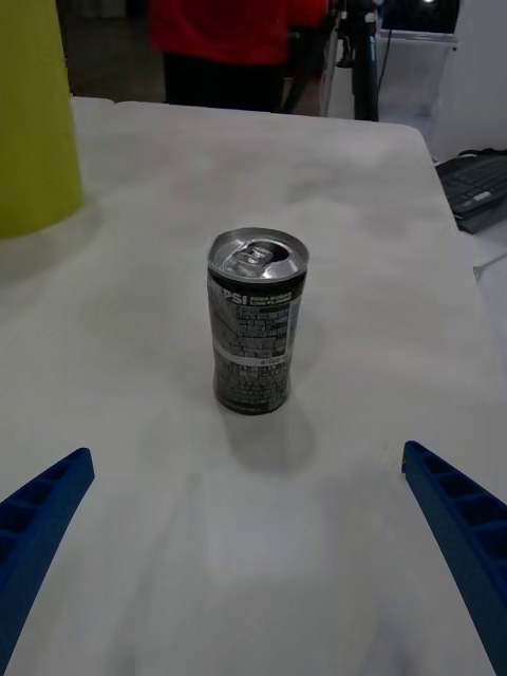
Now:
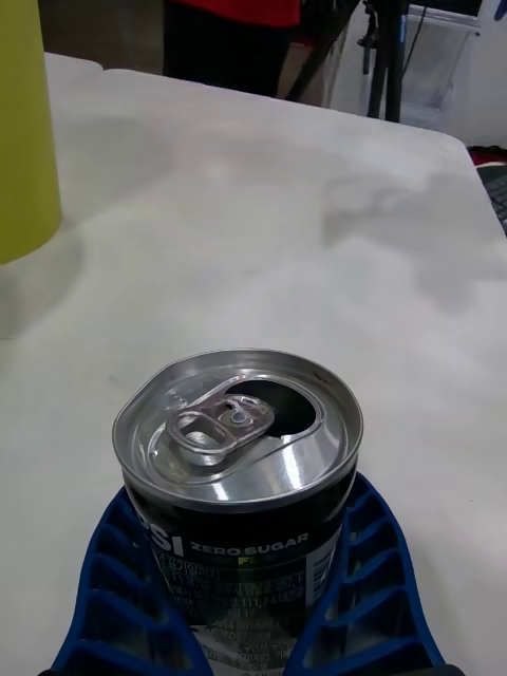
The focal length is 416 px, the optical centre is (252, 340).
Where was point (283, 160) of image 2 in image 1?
[259, 153]
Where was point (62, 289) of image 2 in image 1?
[86, 240]
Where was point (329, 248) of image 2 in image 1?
[290, 207]
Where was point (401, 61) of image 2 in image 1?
[375, 77]
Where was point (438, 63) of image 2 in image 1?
[423, 78]
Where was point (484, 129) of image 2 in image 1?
[475, 133]
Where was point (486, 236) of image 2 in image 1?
[425, 192]
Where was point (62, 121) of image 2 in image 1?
[83, 140]
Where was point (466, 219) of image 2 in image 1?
[410, 182]
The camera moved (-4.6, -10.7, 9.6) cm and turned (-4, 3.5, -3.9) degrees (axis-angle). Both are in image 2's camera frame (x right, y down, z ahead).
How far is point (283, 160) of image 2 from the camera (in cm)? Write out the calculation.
Match in image 1: (259, 153)
Lens distortion: small
With the camera's turn undone = (259, 153) rotated by (4, -3.5, 3.9) degrees = (248, 117)
Disparity in y = 117 - 160 = -43 px
Pixels from centre = 117 - 340 = -223 px
Depth = (focal length × move down - pixels from centre × move ahead) / disparity = (416 × (-10.7) - (-223) × 9.6) / (-43) = (-4451.2 - (-2140.8)) / (-43) = -2310.4 / (-43) = 53.7 cm
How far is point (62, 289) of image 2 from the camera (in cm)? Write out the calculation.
Match in image 1: (86, 240)
Lens distortion: small
With the camera's turn undone = (86, 240) rotated by (4, -3.5, 3.9) degrees = (61, 193)
Disparity in y = 193 - 289 = -96 px
Pixels from centre = 193 - 340 = -147 px
Depth = (focal length × move down - pixels from centre × move ahead) / disparity = (416 × (-10.7) - (-147) × 9.6) / (-96) = (-4451.2 - (-1411.2)) / (-96) = -3040 / (-96) = 31.7 cm
